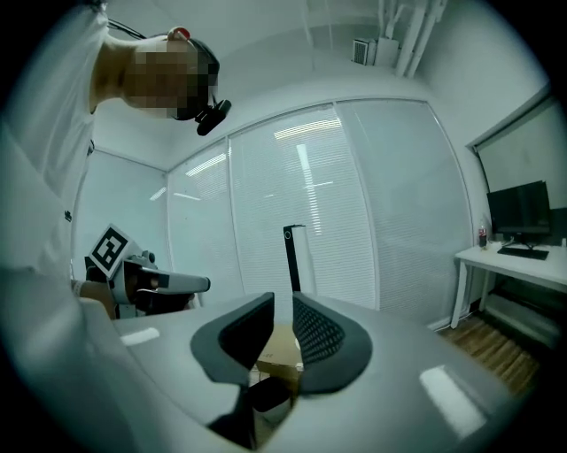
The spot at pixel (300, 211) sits 106.6 cm from the camera.
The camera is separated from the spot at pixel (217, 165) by 130.3 cm.
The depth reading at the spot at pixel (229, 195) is 124.7 cm.
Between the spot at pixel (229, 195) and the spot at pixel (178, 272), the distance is 127.8 cm.
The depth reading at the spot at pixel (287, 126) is 111.4 cm.
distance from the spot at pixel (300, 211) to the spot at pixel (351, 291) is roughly 77.0 cm
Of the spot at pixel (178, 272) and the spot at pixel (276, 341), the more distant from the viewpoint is the spot at pixel (178, 272).
